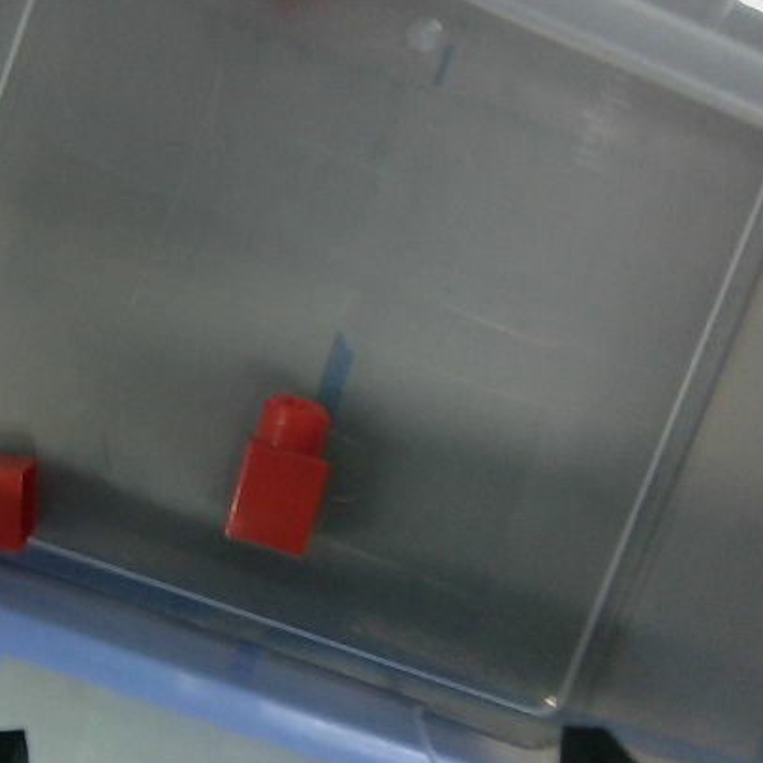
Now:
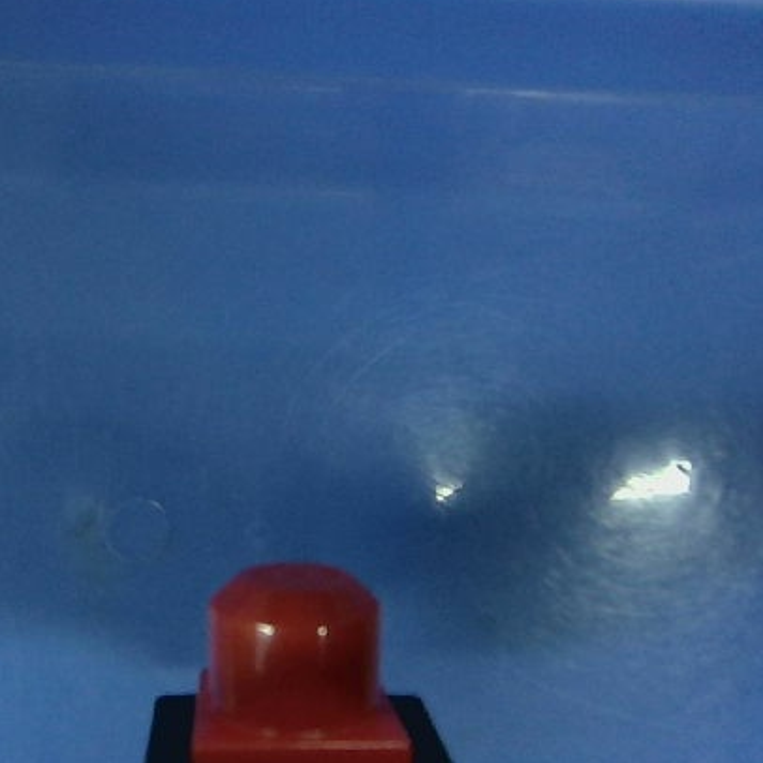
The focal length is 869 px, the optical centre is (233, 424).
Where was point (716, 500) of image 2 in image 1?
out of view
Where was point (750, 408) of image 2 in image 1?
out of view
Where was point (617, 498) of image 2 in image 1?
out of view
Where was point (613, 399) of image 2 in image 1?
out of view
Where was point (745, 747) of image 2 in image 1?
out of view
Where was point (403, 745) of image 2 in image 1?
on the gripper
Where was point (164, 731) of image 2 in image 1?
on the gripper
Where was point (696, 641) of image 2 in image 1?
out of view
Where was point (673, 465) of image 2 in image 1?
out of view
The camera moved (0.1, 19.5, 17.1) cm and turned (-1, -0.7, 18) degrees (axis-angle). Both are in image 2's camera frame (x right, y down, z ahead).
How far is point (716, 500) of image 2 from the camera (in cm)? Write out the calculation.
Same point in image 1: out of view, so can't triangulate
Depth ≈ 22.1 cm
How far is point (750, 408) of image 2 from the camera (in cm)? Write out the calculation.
Same point in image 1: out of view, so can't triangulate
Depth ≈ 21.8 cm
